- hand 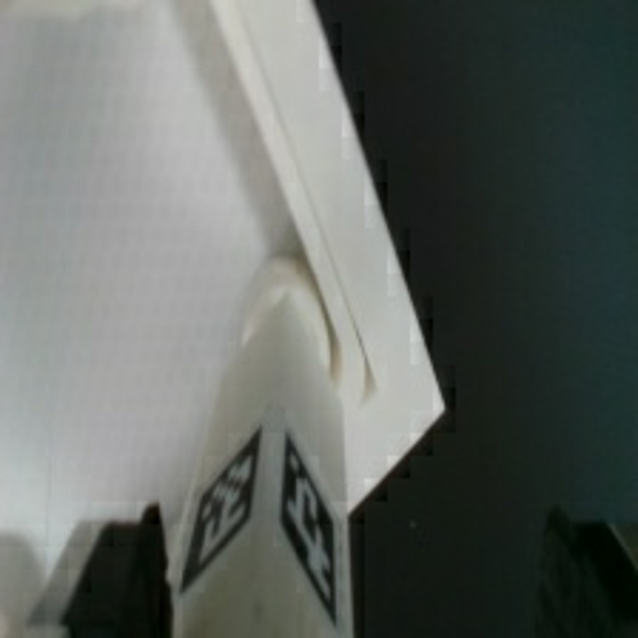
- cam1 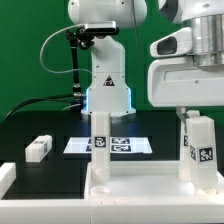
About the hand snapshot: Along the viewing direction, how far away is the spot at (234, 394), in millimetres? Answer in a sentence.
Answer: By my estimate, the spot at (234, 394) is 137 mm from the camera.
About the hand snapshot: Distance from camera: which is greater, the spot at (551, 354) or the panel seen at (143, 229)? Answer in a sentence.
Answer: Depth comparison of the spot at (551, 354) and the panel seen at (143, 229): the farther is the spot at (551, 354).
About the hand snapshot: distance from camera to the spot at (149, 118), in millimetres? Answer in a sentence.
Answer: The spot at (149, 118) appears at a camera distance of 173 mm.
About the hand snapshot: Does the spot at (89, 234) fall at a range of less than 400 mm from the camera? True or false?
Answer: true
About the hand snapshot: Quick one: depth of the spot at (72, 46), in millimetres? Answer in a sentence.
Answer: The camera sees the spot at (72, 46) at a depth of 166 mm.
